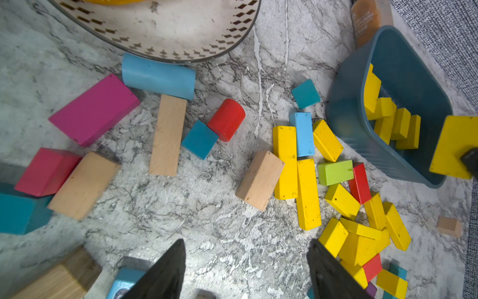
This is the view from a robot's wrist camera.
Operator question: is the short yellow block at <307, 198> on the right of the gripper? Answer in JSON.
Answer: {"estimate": true}
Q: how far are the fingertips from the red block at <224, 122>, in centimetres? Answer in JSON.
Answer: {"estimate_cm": 11}
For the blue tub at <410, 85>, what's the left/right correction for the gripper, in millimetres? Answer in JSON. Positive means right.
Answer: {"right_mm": 300}
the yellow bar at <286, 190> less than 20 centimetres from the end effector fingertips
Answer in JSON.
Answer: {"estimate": true}
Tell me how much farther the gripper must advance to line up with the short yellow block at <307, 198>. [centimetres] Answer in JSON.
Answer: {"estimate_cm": 11}
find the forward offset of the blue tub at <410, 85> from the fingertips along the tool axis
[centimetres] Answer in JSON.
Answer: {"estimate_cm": 26}
